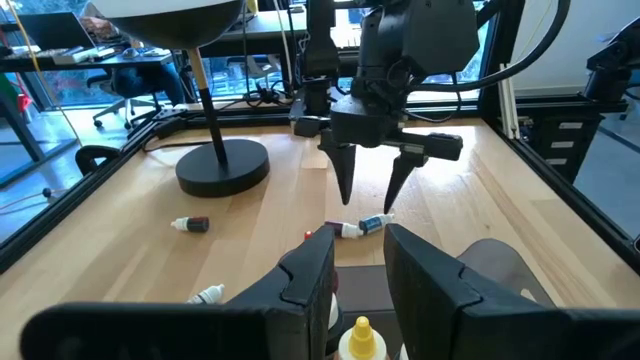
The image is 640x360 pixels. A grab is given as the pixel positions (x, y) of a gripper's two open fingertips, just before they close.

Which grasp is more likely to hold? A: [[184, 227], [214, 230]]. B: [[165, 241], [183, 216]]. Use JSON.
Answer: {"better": "B", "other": "finger_hits_object"}

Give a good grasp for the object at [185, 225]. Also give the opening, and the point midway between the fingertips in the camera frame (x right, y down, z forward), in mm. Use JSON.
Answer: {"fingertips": [[169, 228], [213, 229]], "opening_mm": 63, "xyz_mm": [-179, 62, 440]}

